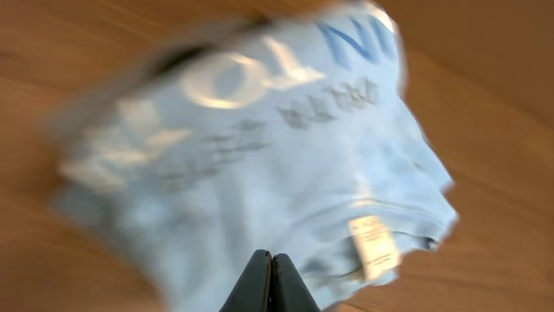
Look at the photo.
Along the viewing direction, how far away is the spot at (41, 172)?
27.3 cm
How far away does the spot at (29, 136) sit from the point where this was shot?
27.7 cm
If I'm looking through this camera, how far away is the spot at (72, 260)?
26.6 cm
